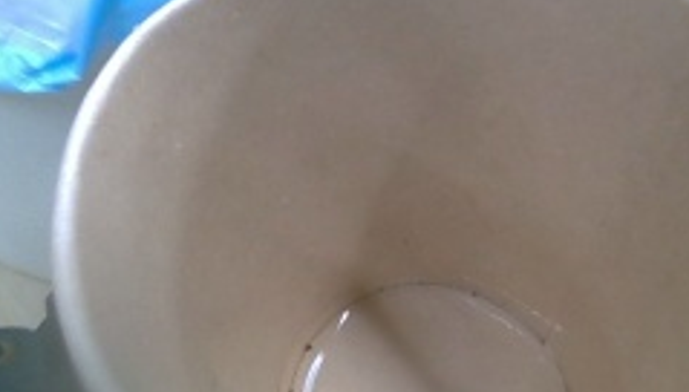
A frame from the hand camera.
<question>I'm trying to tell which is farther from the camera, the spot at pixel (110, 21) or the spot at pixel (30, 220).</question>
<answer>the spot at pixel (30, 220)</answer>
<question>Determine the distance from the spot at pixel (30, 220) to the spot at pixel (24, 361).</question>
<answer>approx. 245 mm</answer>
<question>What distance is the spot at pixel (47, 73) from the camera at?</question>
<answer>approx. 162 mm</answer>
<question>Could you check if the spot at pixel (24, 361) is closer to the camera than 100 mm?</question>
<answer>yes</answer>
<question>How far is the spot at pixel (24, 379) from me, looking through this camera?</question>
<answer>approx. 63 mm</answer>
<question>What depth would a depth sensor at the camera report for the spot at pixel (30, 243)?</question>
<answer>approx. 305 mm</answer>
